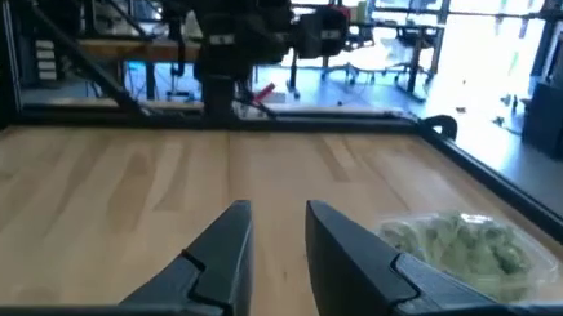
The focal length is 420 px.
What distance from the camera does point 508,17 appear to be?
14.277ft

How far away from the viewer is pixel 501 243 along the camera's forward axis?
0.360 m

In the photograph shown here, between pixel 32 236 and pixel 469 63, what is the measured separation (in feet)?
15.891

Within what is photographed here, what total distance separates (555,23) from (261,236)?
14.742 ft

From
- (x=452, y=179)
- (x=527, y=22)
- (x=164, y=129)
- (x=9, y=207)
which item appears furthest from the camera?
(x=527, y=22)

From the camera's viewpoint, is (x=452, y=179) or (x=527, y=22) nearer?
(x=452, y=179)

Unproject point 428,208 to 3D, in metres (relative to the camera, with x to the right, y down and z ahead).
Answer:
(0.175, 0.060, 0.521)

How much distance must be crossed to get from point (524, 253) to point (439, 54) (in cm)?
463.6

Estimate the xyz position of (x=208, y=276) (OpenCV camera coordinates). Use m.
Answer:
(-0.012, 0.019, 0.066)

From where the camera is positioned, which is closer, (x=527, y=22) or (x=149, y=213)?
(x=149, y=213)

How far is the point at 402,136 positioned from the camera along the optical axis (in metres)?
0.784

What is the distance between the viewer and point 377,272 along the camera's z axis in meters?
0.069

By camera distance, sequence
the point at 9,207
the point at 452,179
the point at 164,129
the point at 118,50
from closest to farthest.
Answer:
the point at 9,207
the point at 452,179
the point at 164,129
the point at 118,50

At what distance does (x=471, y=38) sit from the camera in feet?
14.766

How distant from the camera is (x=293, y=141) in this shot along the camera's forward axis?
28.12 inches

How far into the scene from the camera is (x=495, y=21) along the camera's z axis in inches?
174.38

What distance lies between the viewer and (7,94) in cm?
65.7

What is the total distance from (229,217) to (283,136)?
2.103ft

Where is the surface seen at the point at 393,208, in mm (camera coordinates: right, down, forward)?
(132, 60, 515)

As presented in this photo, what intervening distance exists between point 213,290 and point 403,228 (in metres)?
0.322

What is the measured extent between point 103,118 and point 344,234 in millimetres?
705

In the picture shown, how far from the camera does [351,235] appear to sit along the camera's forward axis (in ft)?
0.275

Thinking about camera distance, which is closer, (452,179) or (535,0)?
(452,179)
